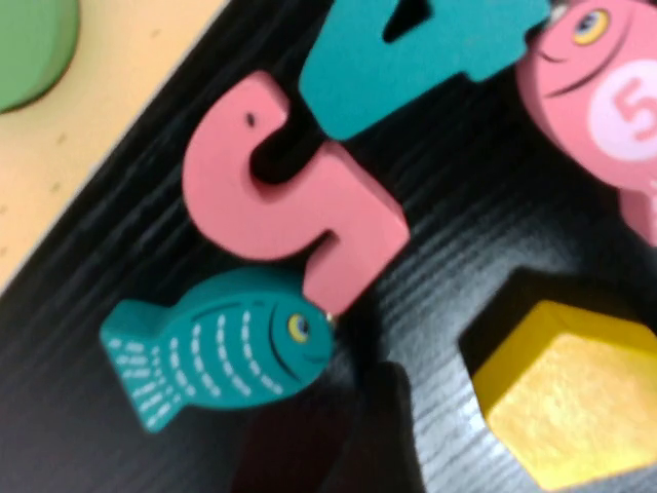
How far back from the lens is point x=120, y=473?

5.0 inches

i need the depth for point x=48, y=239

4.2 inches

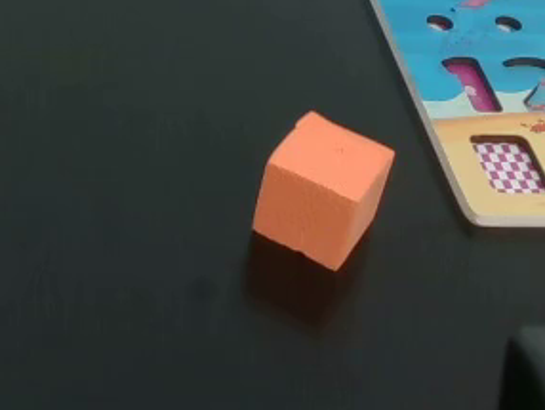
How far back from the lens is point x=383, y=380?

14.4 inches

i need the depth for point x=248, y=370

14.2 inches

